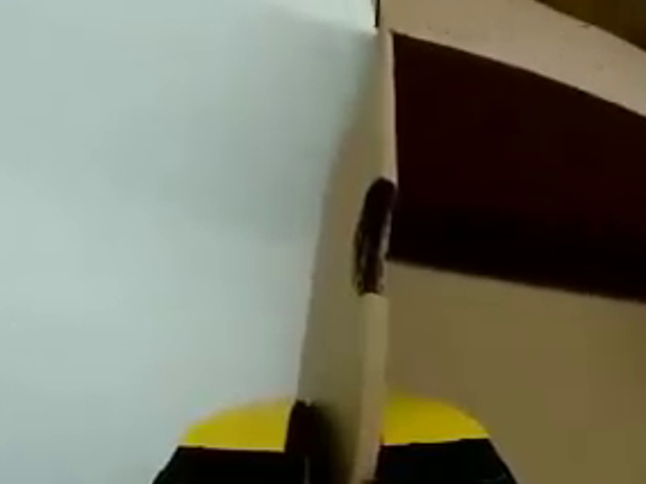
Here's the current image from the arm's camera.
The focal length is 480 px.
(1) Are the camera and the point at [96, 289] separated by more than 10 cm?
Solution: yes
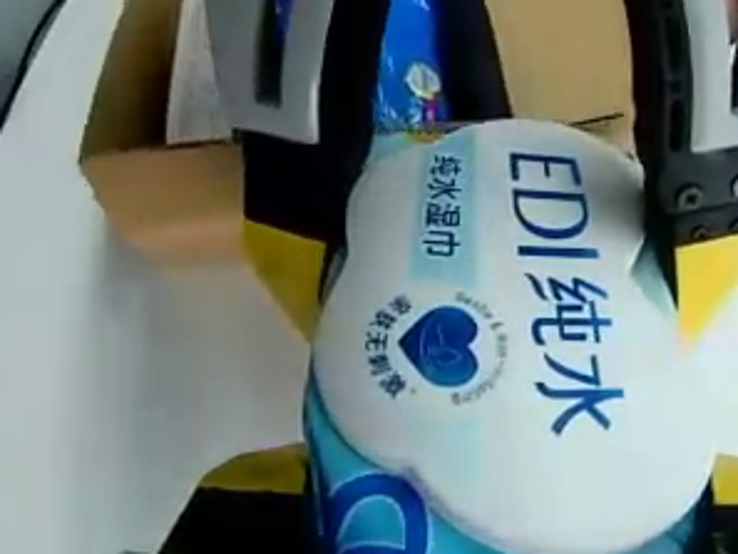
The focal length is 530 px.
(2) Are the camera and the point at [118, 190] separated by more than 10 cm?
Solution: yes
